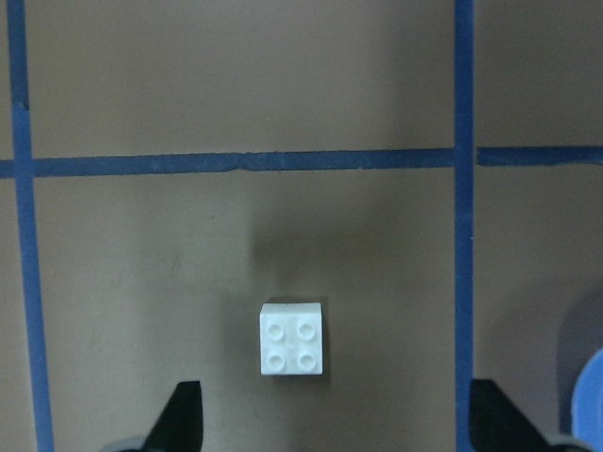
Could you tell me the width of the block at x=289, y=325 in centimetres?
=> 3.1 centimetres
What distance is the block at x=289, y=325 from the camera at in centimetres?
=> 22.2 centimetres
